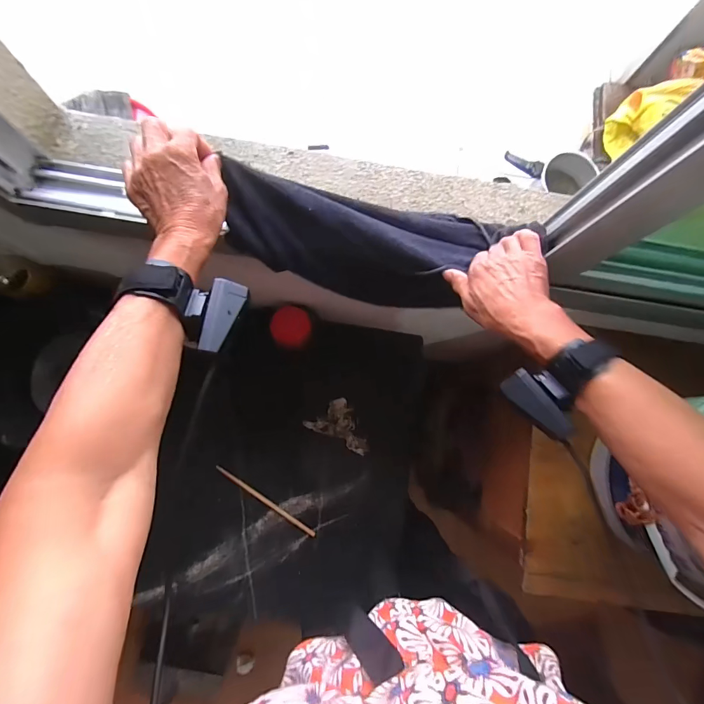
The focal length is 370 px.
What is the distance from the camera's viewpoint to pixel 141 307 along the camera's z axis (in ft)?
0.885

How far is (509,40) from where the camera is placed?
1536mm

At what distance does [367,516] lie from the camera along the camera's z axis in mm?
747

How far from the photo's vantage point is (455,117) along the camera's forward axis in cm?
146.3

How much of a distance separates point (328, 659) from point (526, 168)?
147.2 cm

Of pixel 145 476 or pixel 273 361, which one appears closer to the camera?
pixel 145 476

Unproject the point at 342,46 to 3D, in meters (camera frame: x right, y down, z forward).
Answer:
(-0.036, -1.197, 1.444)

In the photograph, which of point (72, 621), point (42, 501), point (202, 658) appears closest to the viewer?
point (72, 621)

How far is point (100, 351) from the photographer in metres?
0.240

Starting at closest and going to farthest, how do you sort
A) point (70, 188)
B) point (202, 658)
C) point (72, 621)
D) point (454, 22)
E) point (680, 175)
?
point (72, 621)
point (680, 175)
point (70, 188)
point (202, 658)
point (454, 22)

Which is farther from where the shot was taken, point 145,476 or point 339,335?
point 339,335

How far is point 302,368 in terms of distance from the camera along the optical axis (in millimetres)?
971

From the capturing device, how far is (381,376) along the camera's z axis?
101.7cm

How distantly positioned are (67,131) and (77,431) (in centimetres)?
53.5

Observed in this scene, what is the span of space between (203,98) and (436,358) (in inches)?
47.08

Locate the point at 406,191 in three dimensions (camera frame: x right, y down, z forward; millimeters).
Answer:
(79, -233, 534)

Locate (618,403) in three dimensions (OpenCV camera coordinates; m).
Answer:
(0.213, 0.041, 0.295)

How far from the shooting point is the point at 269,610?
71.2cm

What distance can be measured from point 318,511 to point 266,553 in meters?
0.127

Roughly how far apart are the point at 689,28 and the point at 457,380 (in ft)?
4.617

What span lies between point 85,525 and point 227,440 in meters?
0.680

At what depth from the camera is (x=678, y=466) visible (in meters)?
0.257

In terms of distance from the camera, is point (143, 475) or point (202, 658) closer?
point (143, 475)
